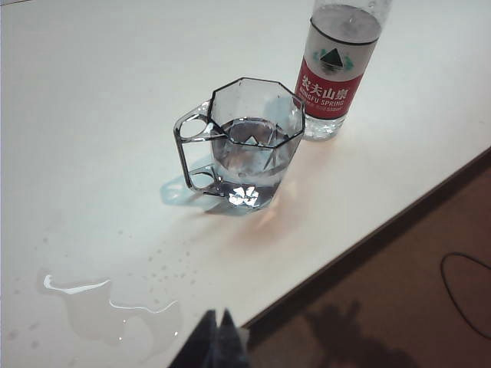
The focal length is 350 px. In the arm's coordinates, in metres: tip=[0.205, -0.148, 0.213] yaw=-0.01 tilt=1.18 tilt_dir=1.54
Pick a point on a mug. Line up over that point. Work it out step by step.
Mug: pixel (250, 146)
Spot straight below the gripper: below the image
Offset right in the image ≈ 0.010 m
Offset up in the image ≈ 0.160 m
Image right, in the arm's axes = (cos(yaw), sin(yaw)) = (cos(-0.01), sin(-0.01)) = (1.000, -0.010)
Image up, in the arm's axes = (-sin(yaw), cos(yaw)) = (0.010, 1.000)
Move = offset right · image right + offset up · image up = 0.010 · (1.000, -0.010) + 0.160 · (0.010, 1.000) = (0.012, 0.160) m
Goal = tip + move = (0.205, -0.148) + (0.012, 0.160) = (0.217, 0.012) m
Length of the move = √(0.012² + 0.160²) = 0.160 m
Already lined up (within 0.02 m)? 0.160 ≥ 0.02, so no
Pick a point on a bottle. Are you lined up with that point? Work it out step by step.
Bottle: pixel (335, 72)
Spot straight below the gripper: below the image
Offset right in the image ≈ 0.089 m
Offset up in the image ≈ 0.268 m
Image right, in the arm's axes = (cos(yaw), sin(yaw)) = (cos(-0.01), sin(-0.01)) = (1.000, -0.010)
Image up, in the arm's axes = (-sin(yaw), cos(yaw)) = (0.010, 1.000)
Move = offset right · image right + offset up · image up = 0.089 · (1.000, -0.010) + 0.268 · (0.010, 1.000) = (0.092, 0.267) m
Goal = tip + move = (0.205, -0.148) + (0.092, 0.267) = (0.297, 0.119) m
Length of the move = √(0.092² + 0.267²) = 0.282 m
Lined up (within 0.02 m)? 0.282 ≥ 0.02, so no
